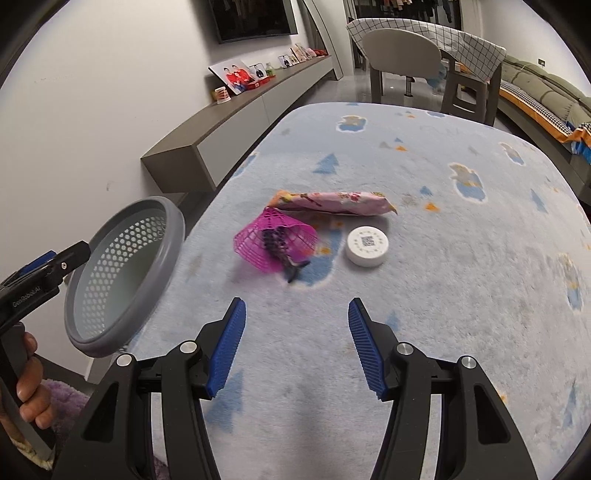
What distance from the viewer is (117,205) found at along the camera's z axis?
64.6 cm

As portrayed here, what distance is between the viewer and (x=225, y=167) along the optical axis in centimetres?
79.4

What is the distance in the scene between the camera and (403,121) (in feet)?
1.18

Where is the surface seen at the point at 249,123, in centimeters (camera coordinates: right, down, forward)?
(-21.0, -57.0, 87.3)

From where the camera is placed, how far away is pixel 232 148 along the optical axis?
0.81 m

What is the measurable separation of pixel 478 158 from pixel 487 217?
15.5cm

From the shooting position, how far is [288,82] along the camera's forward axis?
44.53 inches

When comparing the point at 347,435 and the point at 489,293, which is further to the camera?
the point at 489,293

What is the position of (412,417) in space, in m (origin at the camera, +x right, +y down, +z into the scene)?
(0.032, 0.046, 0.045)

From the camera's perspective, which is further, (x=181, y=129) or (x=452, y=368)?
(x=181, y=129)

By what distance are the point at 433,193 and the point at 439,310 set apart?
0.492ft

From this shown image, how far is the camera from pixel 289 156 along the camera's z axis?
1.072ft

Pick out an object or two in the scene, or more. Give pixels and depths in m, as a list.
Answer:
- pink wrapper (332,201): 0.210 m
- tabletop (425,295): 0.166 m
- bin (111,325): 0.173 m

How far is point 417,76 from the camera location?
675 mm

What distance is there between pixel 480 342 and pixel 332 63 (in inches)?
123.97

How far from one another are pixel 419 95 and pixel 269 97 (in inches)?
77.53

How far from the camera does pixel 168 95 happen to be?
717 mm

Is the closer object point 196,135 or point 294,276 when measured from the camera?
point 294,276
